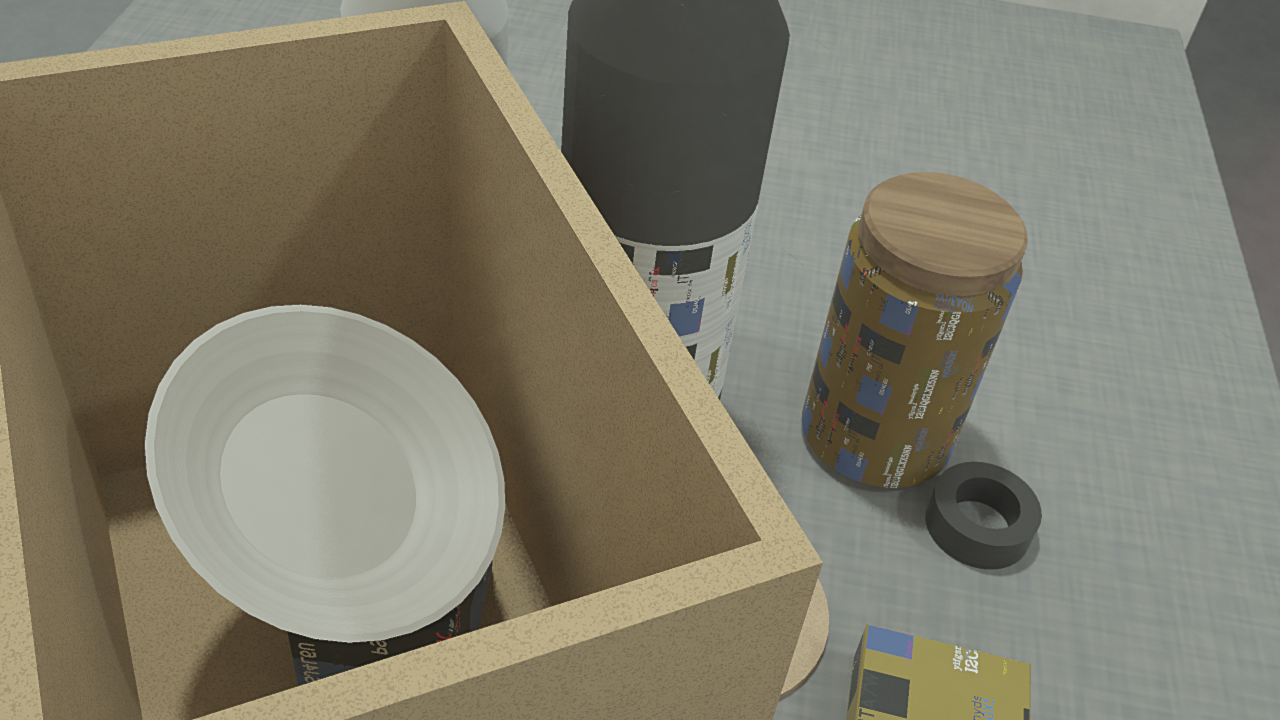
closer to camera (the roll of tape vs the plate)	the plate
estimated width of the plate	0.139 meters
the jar width estimate	0.077 meters
the jar z distance from camera	0.555 meters
the jar max extent	0.158 meters
gripper opening for the roll of tape	0.051 meters
